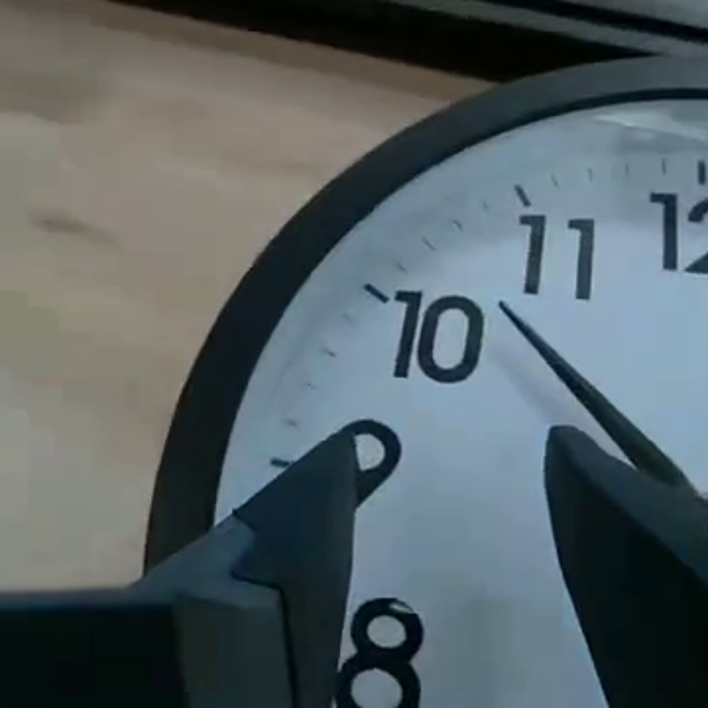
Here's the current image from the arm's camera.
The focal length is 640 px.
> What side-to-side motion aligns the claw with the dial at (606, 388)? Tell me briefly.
Maybe 3.4 cm to the right.
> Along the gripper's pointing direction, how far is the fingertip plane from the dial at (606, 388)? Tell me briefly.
Approx. 3.4 cm.
